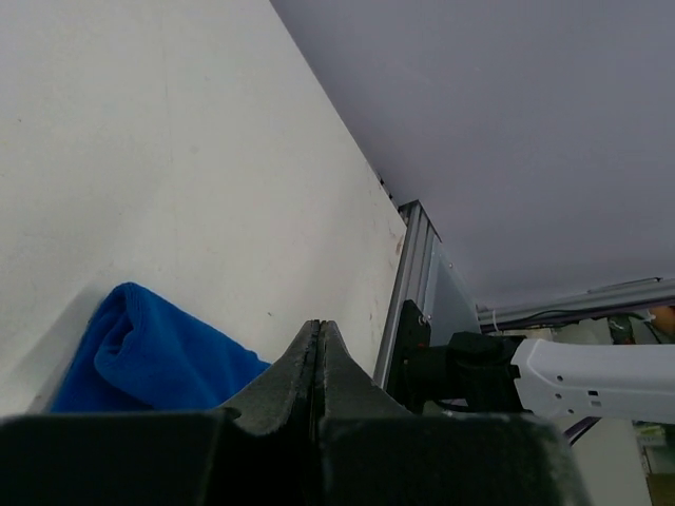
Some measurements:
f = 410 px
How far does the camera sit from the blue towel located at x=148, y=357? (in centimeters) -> Approximately 19.6 centimeters.
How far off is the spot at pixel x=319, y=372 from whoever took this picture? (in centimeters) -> Approximately 9.4 centimeters.
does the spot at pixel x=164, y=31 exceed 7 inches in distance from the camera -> Yes.
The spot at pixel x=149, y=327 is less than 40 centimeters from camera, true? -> Yes.
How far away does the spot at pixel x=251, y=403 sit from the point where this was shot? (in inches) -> Approximately 3.0 inches.
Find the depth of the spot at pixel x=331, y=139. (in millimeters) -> Approximately 509 millimeters.
